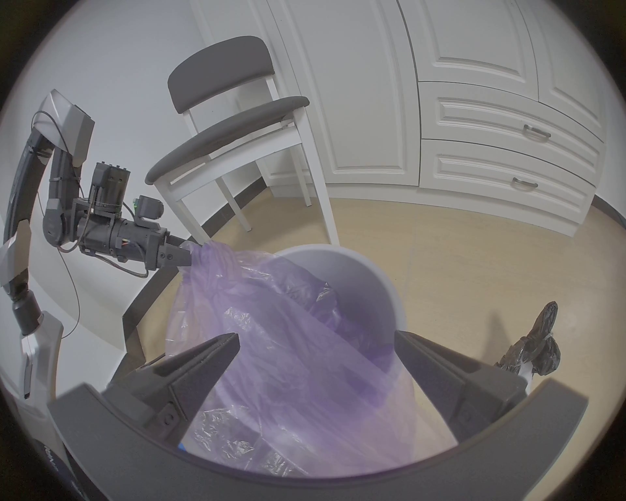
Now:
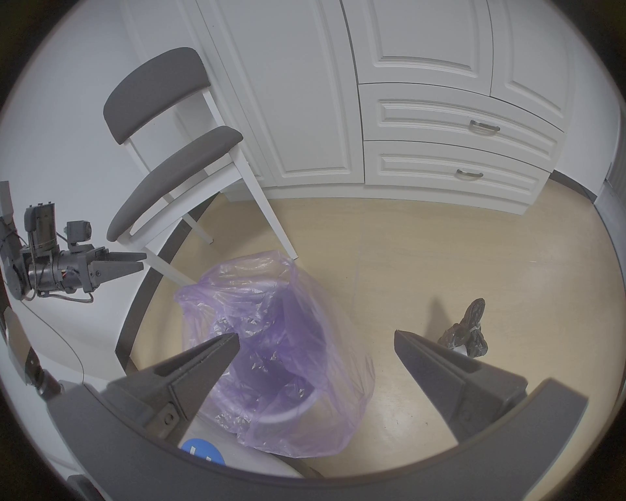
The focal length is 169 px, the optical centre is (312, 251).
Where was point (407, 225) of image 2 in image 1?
[462, 233]
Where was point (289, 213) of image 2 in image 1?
[334, 211]
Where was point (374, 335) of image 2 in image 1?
hidden
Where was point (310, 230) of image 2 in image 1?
[356, 228]
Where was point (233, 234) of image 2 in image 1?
[273, 225]
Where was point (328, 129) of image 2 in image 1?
[386, 125]
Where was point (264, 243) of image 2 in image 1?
[306, 236]
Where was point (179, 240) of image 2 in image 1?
[217, 225]
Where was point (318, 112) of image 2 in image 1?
[377, 106]
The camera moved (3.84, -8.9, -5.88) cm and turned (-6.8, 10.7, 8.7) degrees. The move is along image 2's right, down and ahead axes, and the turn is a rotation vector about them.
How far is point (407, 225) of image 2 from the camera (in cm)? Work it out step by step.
Same point in image 1: (462, 233)
Lens distortion: too large to triangulate
Depth ~ 57.7 cm
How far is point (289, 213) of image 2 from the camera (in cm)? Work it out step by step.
Same point in image 1: (334, 211)
Lens distortion: small
With the camera's turn undone = (334, 211) rotated by (6.8, -10.7, -8.7) degrees = (295, 189)
Parallax in y = 189 - 213 = -24 px
Pixels from centre = 189 - 251 = -62 px
Depth = (focal length * move down - pixels from centre * move ahead) / parallax = (169 * (-8.9) - (-62) * (-5.88)) / (-24) = (-1504.1 - 364.56) / (-24) = -1868.66 / (-24) = 77.9 cm
